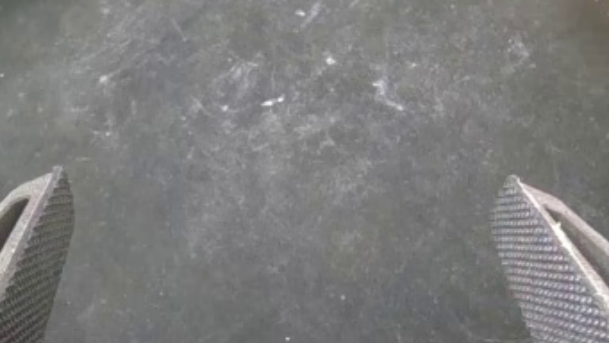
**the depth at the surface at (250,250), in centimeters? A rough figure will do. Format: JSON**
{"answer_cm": 27}

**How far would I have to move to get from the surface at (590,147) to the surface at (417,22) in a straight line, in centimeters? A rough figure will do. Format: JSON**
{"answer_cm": 10}

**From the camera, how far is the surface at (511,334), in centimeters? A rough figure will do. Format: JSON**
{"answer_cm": 23}

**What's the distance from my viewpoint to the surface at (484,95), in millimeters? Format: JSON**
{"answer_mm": 276}

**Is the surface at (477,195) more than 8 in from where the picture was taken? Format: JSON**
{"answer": true}

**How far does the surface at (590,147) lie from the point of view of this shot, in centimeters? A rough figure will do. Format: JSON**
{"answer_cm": 25}

